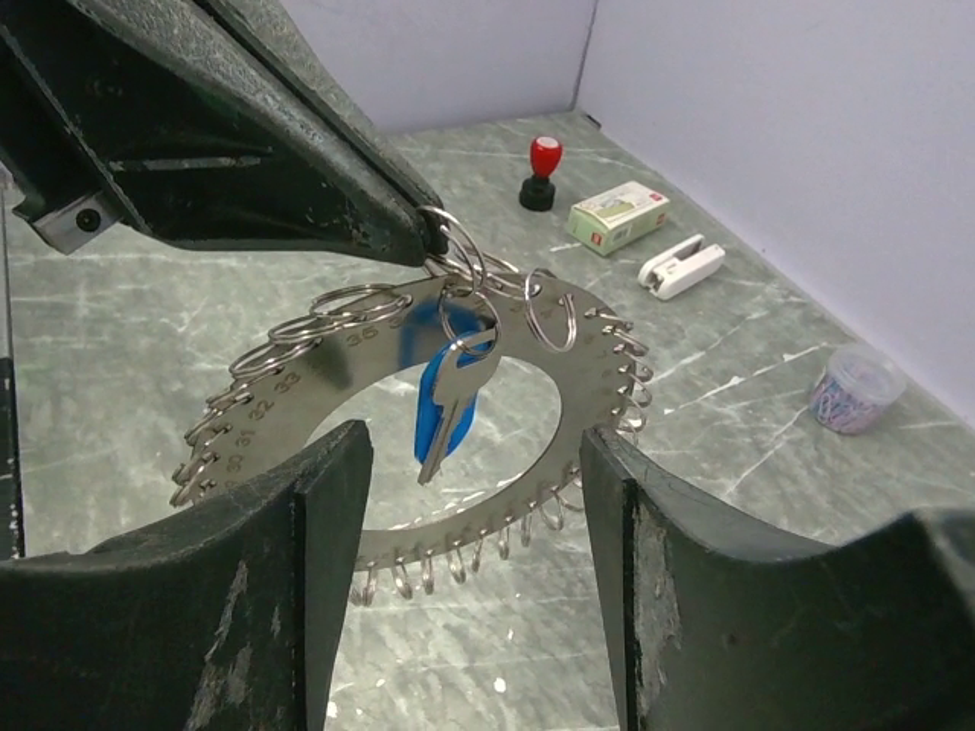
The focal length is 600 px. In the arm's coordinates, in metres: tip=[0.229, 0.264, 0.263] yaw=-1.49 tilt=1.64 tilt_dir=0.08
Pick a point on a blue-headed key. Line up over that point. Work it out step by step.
Blue-headed key: pixel (451, 379)
Going straight down, the gripper lands at: (437, 704)
Offset right in the picture ≈ -0.010 m, after correcting for the viewing angle (in raw pixels, the point is right of the landing spot)
Offset up in the picture ≈ 0.017 m
Picture right, in the arm's axes = (cos(yaw), sin(yaw)) = (cos(-1.49), sin(-1.49)) = (0.081, -0.997)
Picture up, in the arm's axes = (-sin(yaw), cos(yaw)) = (0.997, 0.081)
Move = offset right × picture right + offset up × picture up = -0.010 × (0.081, -0.997) + 0.017 × (0.997, 0.081) = (0.016, 0.011) m
New position = tip + move = (0.229, 0.264) + (0.016, 0.011) = (0.245, 0.275) m
Distance to move = √(0.016² + 0.011²) = 0.019 m
Lined up to begin with (within 0.02 m)? 0.019 < 0.02, so yes
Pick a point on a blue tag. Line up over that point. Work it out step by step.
Blue tag: pixel (428, 411)
Going straight down, the gripper lands at: (437, 704)
Offset right in the picture ≈ -0.015 m
Offset up in the picture ≈ 0.013 m
Picture right, in the arm's axes = (cos(yaw), sin(yaw)) = (cos(-1.49), sin(-1.49)) = (0.081, -0.997)
Picture up, in the arm's axes = (-sin(yaw), cos(yaw)) = (0.997, 0.081)
Move = offset right × picture right + offset up × picture up = -0.015 × (0.081, -0.997) + 0.013 × (0.997, 0.081) = (0.012, 0.016) m
New position = tip + move = (0.229, 0.264) + (0.012, 0.016) = (0.241, 0.280) m
Distance to move = √(0.012² + 0.016²) = 0.02000 m
Lined up to begin with (within 0.02 m)? 0.02000 ≥ 0.02, so no
